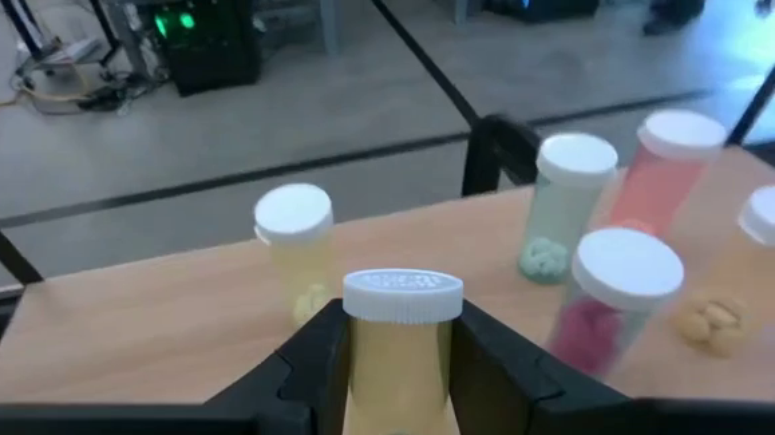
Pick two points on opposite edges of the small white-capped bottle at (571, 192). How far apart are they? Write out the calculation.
Actual size ≈ 6.5 cm
Endpoints: (554, 283), (582, 134)
Size in the image = √((582 − 554)² + (283 − 134)²) = 152 px
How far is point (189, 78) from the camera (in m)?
2.334
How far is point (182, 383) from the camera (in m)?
0.176
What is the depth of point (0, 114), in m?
2.350
